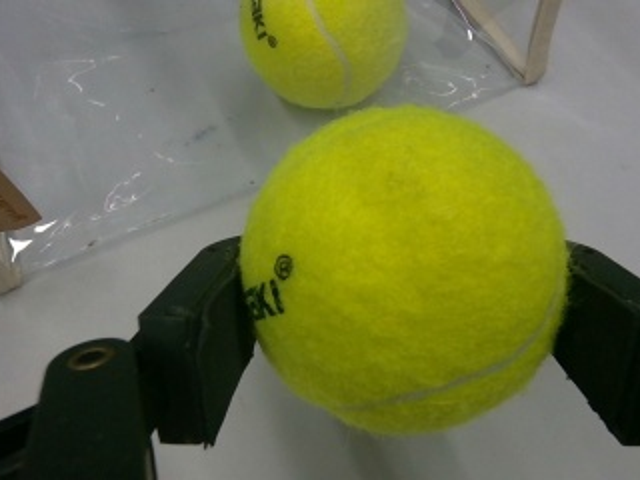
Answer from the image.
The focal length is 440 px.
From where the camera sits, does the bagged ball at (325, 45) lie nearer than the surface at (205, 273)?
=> no
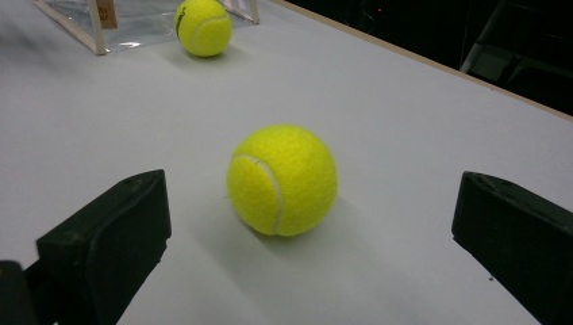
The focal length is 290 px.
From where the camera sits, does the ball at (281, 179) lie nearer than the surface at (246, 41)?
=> yes
